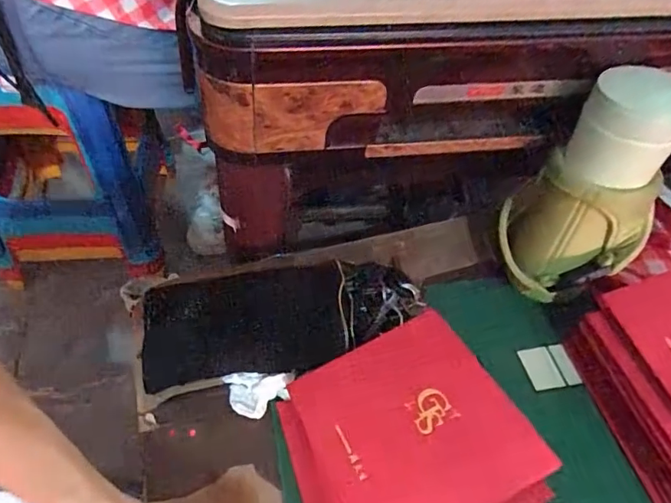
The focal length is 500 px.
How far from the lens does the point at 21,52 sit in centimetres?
62.3

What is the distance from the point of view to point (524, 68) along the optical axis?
0.389 metres

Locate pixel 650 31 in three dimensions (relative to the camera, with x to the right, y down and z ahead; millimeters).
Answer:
(229, -163, 389)

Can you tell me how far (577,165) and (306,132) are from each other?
0.215 m

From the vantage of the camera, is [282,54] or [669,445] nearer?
[282,54]

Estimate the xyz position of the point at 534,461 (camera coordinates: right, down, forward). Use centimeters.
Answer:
(12.8, 13.7, 34.9)

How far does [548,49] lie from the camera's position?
38.1cm

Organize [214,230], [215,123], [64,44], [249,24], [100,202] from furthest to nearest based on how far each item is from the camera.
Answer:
[214,230] → [100,202] → [64,44] → [215,123] → [249,24]

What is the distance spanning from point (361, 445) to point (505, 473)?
9.6 centimetres

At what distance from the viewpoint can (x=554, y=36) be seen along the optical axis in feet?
1.234

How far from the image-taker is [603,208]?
424 millimetres

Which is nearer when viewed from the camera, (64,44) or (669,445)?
(669,445)

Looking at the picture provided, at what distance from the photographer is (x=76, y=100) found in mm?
799

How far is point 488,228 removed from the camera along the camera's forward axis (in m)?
0.559

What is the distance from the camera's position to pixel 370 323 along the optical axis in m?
0.482

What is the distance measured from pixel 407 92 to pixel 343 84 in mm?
51

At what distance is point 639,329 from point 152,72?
0.628 metres

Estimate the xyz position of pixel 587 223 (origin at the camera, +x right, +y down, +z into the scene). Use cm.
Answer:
(21.2, -2.5, 45.1)

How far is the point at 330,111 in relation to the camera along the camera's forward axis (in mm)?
386

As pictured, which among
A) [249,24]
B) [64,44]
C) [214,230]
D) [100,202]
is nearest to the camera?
[249,24]

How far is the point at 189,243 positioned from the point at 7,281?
1.252 feet

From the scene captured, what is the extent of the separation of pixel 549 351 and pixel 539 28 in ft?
0.936
